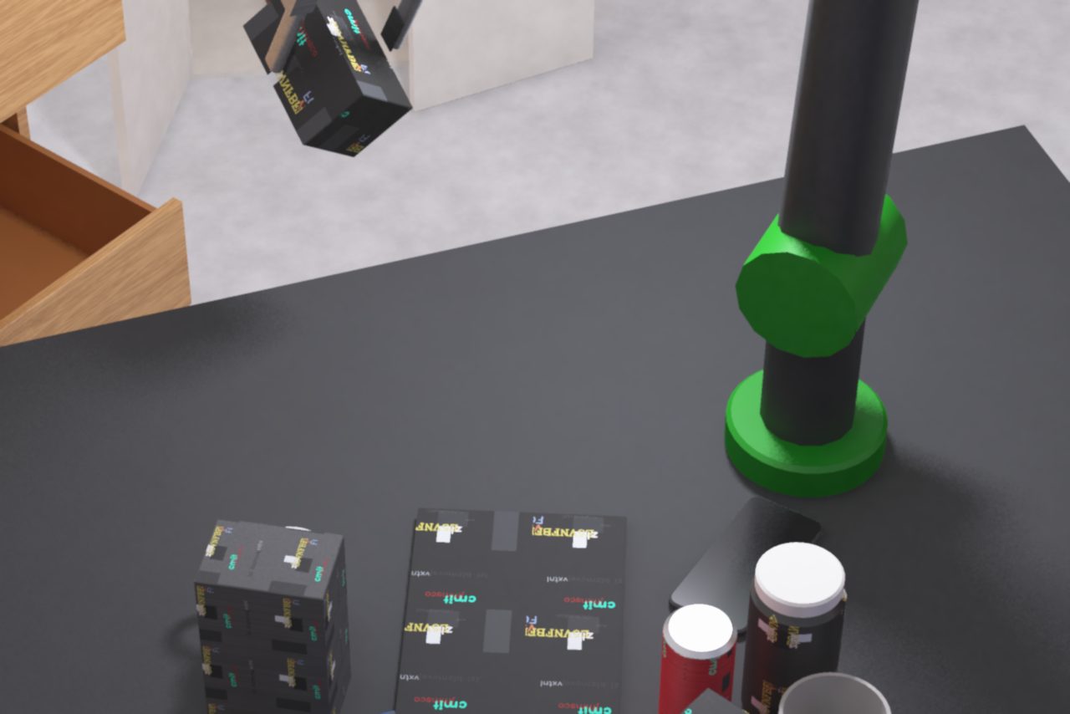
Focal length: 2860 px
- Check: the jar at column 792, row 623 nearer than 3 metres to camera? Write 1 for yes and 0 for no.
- 1
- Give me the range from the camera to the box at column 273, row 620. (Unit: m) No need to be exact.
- 2.1 metres
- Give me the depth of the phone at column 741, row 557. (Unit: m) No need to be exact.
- 2.3 metres
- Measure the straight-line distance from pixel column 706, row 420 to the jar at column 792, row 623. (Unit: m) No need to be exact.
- 0.4 metres
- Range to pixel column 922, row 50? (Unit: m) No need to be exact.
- 3.9 metres
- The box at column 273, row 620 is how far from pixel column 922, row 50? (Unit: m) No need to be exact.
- 2.1 metres
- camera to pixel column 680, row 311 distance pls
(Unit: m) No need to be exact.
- 2.5 metres
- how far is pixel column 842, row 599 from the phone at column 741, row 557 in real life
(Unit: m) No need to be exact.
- 0.2 metres
